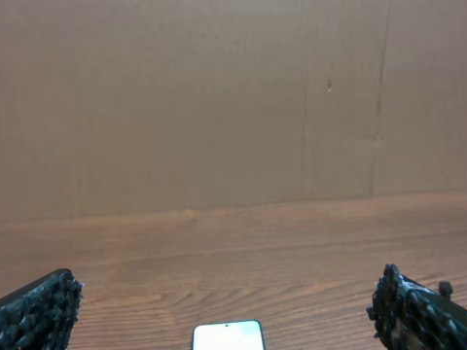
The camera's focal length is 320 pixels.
Move the end effector until it points at the phone at (232, 335) — how far in each direction, sideways and vertical?
0 inches right and 9 inches down
how far in front of the tool tip is the phone at (232, 335), along the approach
Approximately 6 inches
